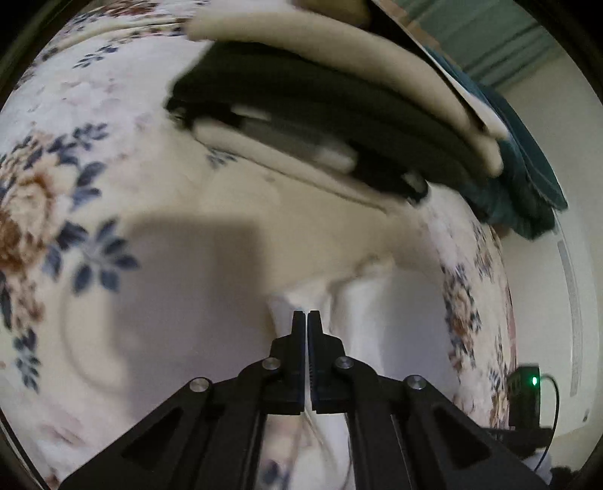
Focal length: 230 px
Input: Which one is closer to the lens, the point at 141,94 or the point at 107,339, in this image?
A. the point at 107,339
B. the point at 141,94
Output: A
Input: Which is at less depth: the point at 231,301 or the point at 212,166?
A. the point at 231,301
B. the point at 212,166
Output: A
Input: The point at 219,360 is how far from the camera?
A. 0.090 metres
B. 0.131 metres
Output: B
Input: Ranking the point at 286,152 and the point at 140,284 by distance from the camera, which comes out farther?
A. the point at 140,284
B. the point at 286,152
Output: B
